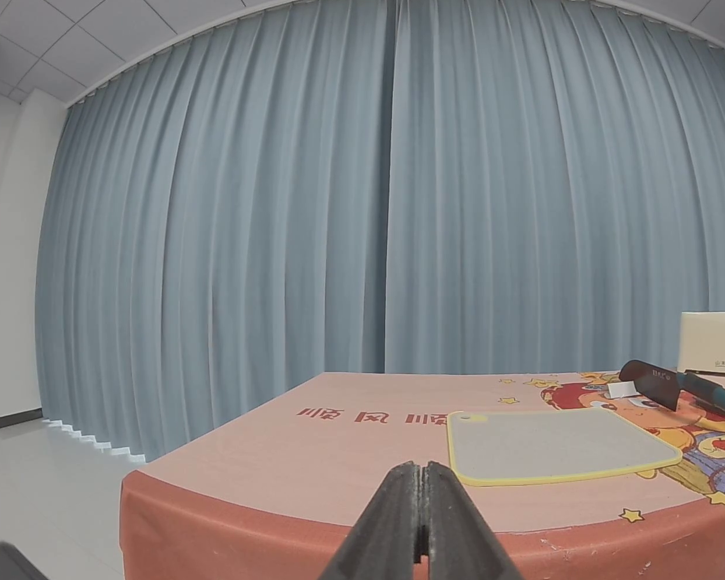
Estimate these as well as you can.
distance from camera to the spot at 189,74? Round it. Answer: 1.6 metres
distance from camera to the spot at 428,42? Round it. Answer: 1.3 metres
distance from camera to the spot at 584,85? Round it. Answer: 1.1 metres
